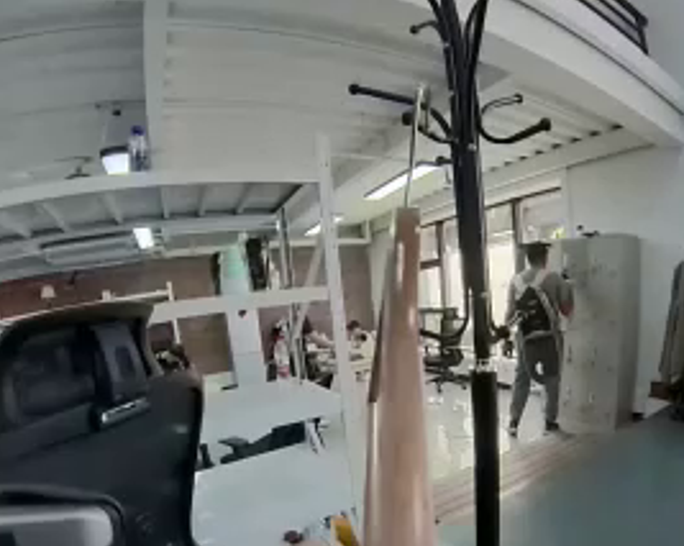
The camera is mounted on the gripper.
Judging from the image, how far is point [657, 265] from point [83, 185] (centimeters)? Roughly 404 centimeters.
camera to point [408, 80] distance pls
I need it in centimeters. About 286 centimeters.
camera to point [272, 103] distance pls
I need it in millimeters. Its depth is about 3057 millimeters.
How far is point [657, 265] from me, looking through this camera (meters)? 2.93 meters, roughly.
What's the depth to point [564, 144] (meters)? Looks like 3.90 meters.
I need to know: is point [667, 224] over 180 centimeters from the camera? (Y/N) Y
